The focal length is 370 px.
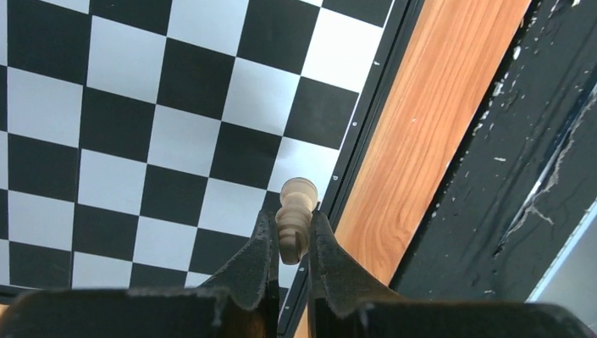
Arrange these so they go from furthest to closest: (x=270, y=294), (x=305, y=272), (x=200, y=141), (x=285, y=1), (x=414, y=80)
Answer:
(x=305, y=272)
(x=414, y=80)
(x=200, y=141)
(x=285, y=1)
(x=270, y=294)

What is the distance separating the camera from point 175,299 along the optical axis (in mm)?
34

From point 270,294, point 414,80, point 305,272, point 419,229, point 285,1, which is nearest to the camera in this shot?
point 270,294

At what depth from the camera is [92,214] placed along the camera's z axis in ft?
0.719

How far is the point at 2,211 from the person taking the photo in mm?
213

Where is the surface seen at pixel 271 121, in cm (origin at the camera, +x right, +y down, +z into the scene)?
(-1.5, -2.7, 20.8)

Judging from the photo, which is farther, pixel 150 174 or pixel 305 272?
pixel 305 272

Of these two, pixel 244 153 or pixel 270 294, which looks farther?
pixel 244 153

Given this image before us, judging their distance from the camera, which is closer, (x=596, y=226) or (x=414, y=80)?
(x=414, y=80)

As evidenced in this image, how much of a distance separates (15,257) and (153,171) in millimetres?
108

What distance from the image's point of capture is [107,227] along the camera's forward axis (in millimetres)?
224

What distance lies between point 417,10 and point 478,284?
0.222m

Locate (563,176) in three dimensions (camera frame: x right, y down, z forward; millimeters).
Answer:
(192, 6, 261)

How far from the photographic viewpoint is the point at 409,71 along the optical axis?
0.740 ft

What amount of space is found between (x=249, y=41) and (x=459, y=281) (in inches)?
9.62

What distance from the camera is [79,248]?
0.228 m

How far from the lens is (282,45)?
192 mm

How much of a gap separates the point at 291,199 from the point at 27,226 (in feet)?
0.564

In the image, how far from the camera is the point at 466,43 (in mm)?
222

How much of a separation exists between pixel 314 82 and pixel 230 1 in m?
0.059

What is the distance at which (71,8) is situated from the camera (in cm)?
17.6

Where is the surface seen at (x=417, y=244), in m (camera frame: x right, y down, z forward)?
(0.090, 0.058, 0.278)

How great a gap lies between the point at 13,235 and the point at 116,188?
0.237 ft
